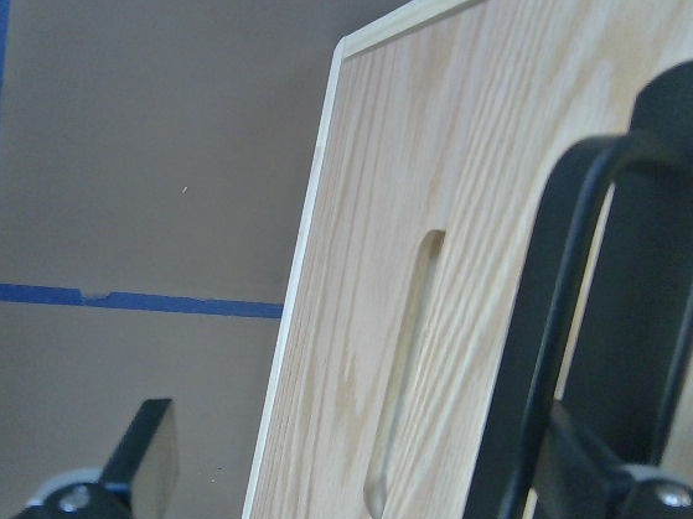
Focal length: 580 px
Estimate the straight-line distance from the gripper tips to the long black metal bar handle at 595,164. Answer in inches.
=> Approximately 3.4 inches.
